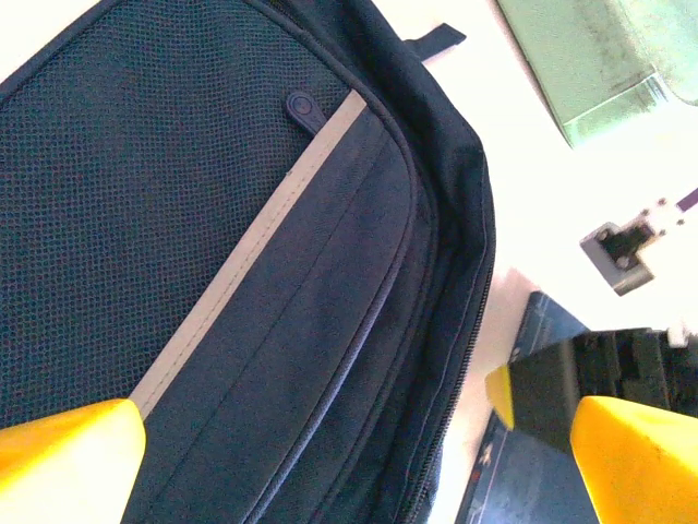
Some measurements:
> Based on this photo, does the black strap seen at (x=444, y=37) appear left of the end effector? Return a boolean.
False
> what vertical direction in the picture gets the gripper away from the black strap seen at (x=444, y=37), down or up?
Down.
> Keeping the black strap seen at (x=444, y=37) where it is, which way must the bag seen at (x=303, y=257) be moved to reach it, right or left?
Right.
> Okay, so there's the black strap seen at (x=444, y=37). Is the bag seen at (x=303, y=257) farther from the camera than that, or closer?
Closer.
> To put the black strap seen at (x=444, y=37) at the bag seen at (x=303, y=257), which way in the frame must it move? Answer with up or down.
Down.
